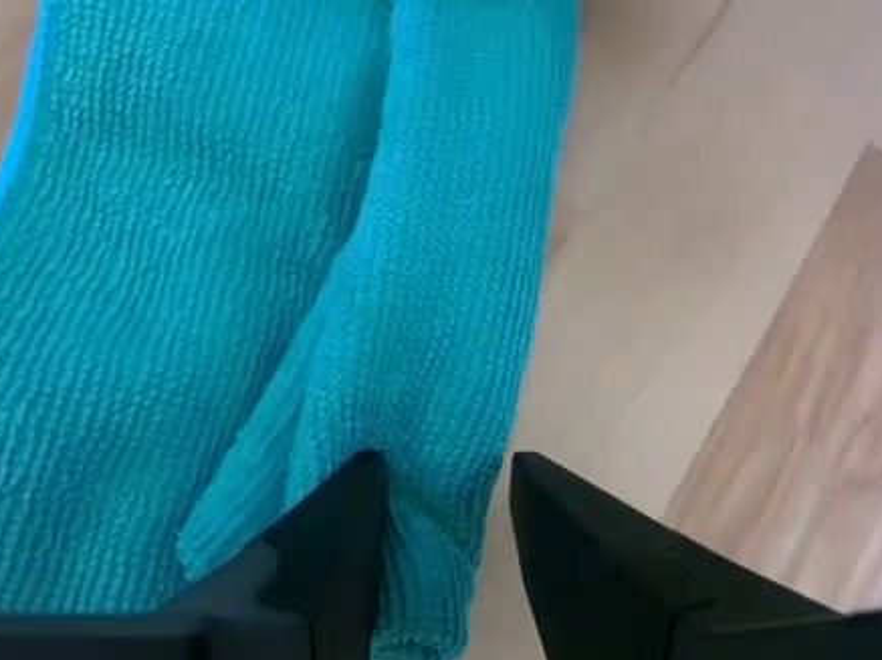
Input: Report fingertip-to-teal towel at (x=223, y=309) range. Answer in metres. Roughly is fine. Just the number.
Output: 0.05
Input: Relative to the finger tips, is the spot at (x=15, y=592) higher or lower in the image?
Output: lower
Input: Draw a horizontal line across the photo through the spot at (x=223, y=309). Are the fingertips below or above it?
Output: below
